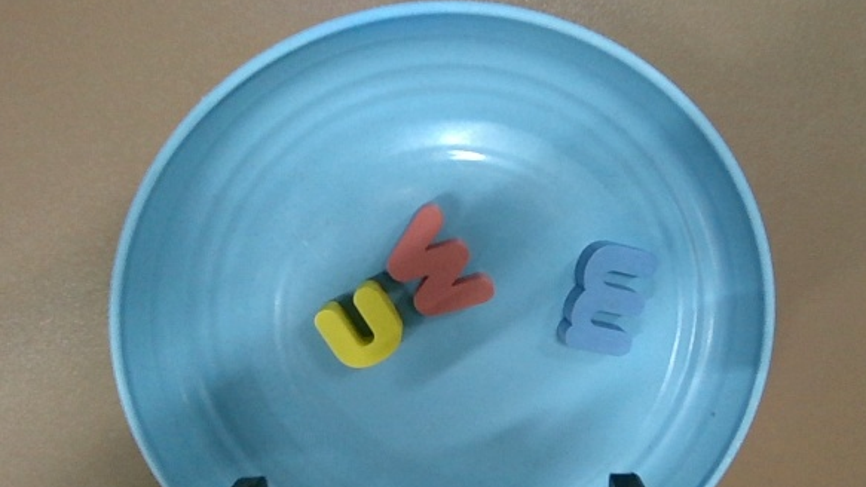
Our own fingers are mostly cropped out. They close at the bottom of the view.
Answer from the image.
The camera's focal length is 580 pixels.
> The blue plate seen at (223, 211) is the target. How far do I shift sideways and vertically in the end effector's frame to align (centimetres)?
Left: 6.5 cm, up: 7.7 cm.
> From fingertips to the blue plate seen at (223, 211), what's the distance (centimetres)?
10.2 cm.
